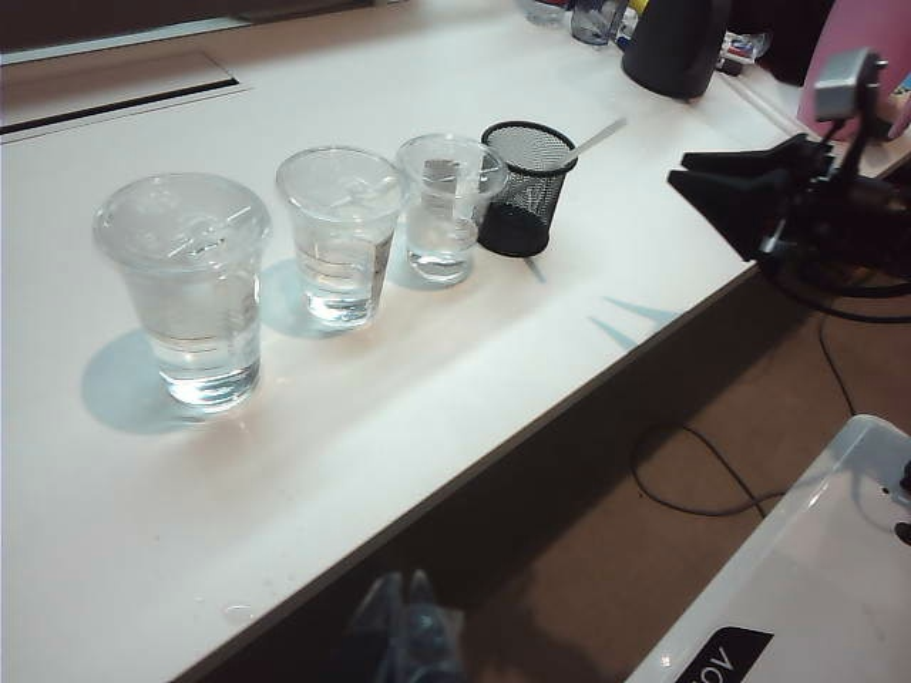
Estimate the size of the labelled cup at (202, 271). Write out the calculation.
True span ≈ 15.4 cm
Edges: (156, 176), (256, 380)
Span in the image = √((256 − 156)² + (380 − 176)²) = 227 px
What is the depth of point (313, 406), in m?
0.484
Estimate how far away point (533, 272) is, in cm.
63.6
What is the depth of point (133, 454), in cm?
43.4
